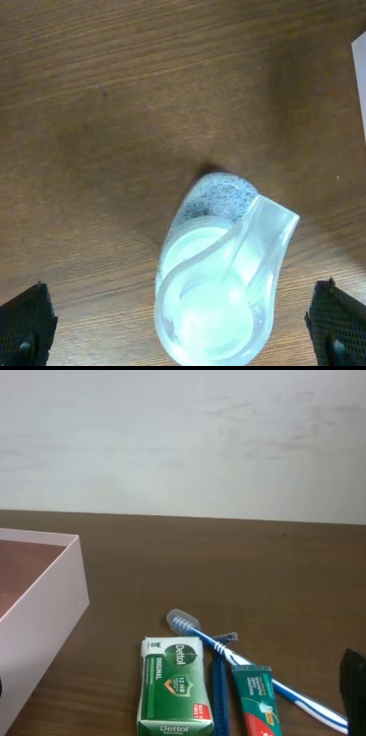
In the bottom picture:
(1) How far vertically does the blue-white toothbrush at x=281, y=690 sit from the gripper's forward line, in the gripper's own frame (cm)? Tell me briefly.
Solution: Offset is 15 cm down.
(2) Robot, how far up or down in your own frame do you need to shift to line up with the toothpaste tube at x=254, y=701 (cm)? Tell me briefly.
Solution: That's 14 cm down, gripper frame.
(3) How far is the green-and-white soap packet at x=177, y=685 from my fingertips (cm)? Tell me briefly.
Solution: 18 cm from the fingertips.
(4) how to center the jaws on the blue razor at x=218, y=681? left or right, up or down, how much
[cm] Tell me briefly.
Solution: 5 cm right and 14 cm down should do it.
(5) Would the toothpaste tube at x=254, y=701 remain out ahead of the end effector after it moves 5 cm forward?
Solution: Yes.
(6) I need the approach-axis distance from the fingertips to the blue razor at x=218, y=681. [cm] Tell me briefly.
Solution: The blue razor at x=218, y=681: 14 cm.
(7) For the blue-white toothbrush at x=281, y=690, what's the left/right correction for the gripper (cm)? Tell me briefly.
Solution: I'd say 10 cm right.
